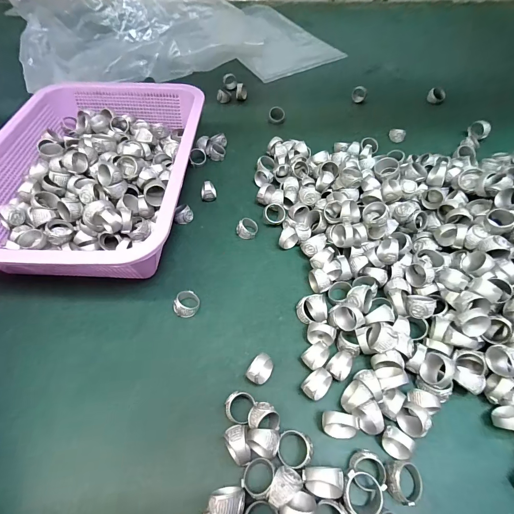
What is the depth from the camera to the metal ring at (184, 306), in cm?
31.5
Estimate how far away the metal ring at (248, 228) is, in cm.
37.3
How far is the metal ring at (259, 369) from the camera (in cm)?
27.2
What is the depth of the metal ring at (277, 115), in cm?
52.2
